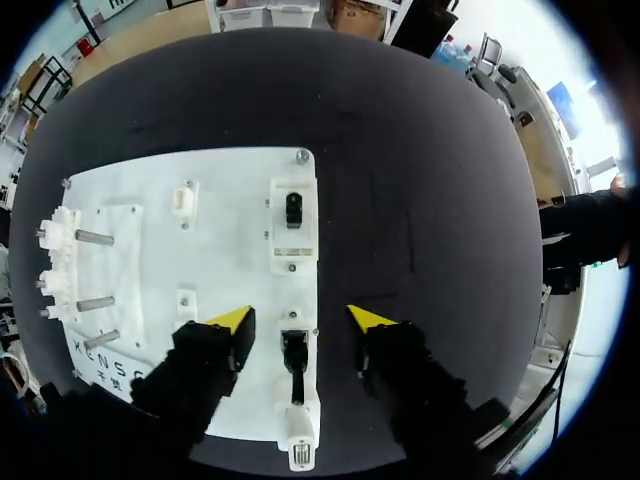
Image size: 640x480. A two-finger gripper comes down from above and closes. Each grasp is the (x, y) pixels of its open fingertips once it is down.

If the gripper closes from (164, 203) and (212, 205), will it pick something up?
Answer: Yes

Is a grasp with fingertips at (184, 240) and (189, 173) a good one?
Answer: Yes

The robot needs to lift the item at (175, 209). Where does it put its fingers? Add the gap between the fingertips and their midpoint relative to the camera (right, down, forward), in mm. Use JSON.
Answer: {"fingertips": [[168, 205], [207, 204]], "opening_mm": 34, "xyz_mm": [-87, -20, 133]}

